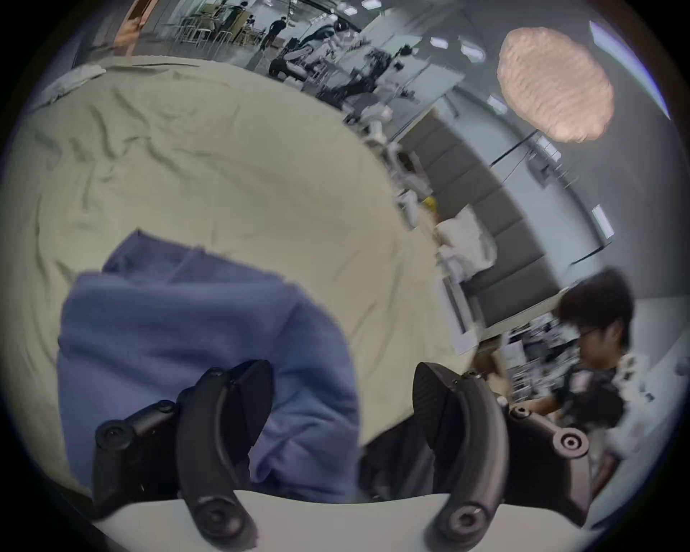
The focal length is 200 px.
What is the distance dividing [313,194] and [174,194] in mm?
206

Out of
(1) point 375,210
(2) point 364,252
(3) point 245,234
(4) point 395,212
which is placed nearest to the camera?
(3) point 245,234

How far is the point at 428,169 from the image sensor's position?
884 millimetres

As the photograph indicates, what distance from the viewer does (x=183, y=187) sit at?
0.155 metres

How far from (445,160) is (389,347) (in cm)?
96.6

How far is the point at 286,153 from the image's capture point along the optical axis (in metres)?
0.308

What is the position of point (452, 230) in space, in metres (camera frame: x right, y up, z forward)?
(0.415, 0.180, 0.704)

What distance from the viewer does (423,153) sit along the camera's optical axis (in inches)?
35.66

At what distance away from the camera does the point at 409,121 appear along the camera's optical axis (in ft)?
6.955

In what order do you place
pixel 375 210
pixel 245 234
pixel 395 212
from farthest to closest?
pixel 395 212 > pixel 375 210 > pixel 245 234

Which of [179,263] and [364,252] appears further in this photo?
[364,252]

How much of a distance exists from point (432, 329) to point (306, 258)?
291 mm

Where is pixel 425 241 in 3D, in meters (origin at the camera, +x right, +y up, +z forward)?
(0.250, 0.111, 0.601)

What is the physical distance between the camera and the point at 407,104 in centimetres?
216.3

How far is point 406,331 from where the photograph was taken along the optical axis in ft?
1.011

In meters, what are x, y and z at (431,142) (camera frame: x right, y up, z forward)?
(0.457, 0.712, 0.868)

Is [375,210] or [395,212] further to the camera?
[395,212]

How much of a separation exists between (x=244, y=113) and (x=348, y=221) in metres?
0.310

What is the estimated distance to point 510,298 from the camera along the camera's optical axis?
61.4 cm

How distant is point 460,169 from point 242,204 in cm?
95.8

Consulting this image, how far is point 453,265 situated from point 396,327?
1.412ft

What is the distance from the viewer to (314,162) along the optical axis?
0.357 metres

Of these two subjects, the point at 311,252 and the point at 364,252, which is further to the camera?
the point at 364,252
